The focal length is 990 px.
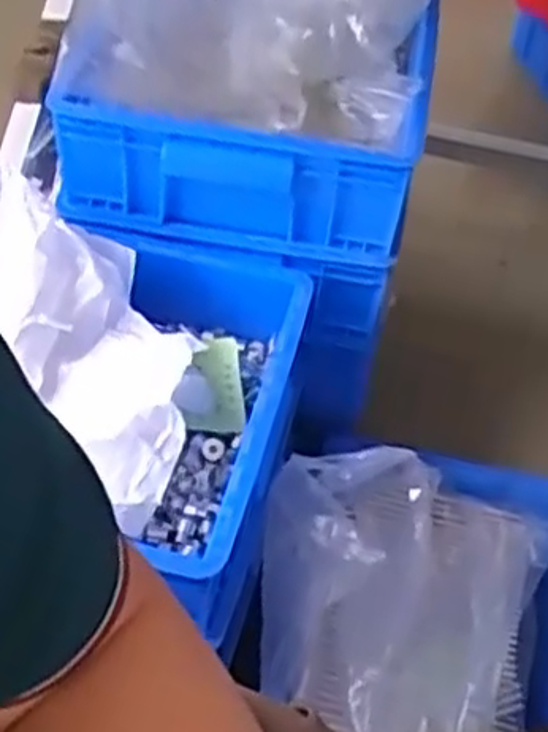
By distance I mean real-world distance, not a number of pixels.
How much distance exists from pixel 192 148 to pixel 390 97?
18.1cm

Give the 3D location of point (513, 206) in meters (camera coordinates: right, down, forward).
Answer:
(0.303, -0.201, 1.255)

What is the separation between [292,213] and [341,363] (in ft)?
0.53

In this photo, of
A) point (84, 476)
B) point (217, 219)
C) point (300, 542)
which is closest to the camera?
point (84, 476)

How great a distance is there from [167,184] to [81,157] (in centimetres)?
7.3

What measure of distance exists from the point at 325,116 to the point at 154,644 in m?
0.56

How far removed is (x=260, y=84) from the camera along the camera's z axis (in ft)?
2.69

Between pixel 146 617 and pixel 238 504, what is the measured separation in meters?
0.28

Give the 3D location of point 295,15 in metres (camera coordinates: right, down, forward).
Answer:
(0.018, -0.295, 0.837)

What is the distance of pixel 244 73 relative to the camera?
2.690 ft

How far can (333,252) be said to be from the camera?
827 mm

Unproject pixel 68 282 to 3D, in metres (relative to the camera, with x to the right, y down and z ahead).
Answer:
(-0.152, -0.061, 0.731)

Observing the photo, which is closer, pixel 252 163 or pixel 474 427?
pixel 252 163

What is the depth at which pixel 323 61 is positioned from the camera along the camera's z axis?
0.84 m

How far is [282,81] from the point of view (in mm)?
825

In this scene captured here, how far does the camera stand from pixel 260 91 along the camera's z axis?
81.3 centimetres

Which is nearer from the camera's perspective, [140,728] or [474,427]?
[140,728]

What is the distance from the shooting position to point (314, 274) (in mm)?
843

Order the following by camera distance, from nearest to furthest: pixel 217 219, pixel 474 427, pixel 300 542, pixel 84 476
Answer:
pixel 84 476 → pixel 300 542 → pixel 217 219 → pixel 474 427

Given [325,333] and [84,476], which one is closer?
[84,476]

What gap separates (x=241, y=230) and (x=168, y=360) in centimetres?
16.4

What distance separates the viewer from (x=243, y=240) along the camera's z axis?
32.49 inches

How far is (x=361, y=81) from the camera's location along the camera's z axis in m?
0.84
